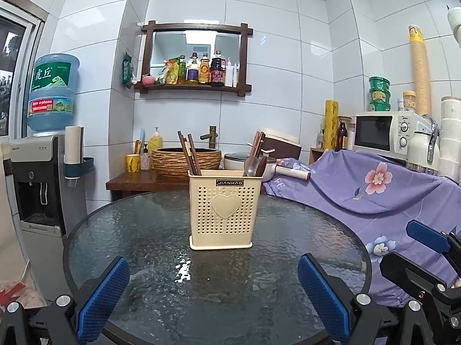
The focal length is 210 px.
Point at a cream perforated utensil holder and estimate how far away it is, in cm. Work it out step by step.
Pixel: (223, 196)
Opposite edges: (190, 210), (256, 209)
Size in pixels = √((256 − 190)² + (210 − 209)²) = 66 px
Actual size ≈ 13.3 cm
Distance from the camera = focal length × actual size / size in pixels = 210 × 13.3 / 66 = 42.3 cm
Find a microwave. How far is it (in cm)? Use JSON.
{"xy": [383, 133], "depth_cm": 80.1}
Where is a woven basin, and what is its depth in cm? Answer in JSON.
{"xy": [167, 161], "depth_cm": 100.5}
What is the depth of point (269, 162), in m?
1.007
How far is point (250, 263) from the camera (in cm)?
38.8
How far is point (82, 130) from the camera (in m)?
0.764
